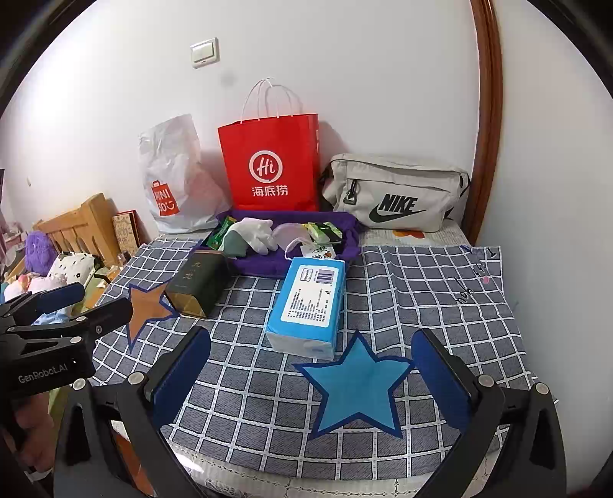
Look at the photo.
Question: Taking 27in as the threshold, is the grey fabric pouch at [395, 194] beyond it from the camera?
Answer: no

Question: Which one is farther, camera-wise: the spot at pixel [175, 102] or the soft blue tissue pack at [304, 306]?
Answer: the spot at pixel [175, 102]

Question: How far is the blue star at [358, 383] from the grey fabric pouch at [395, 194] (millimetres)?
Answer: 419mm

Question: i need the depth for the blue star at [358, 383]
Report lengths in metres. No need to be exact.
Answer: 0.28m

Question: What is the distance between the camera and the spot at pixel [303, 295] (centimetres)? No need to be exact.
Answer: 34cm

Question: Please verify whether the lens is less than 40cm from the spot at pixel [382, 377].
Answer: yes

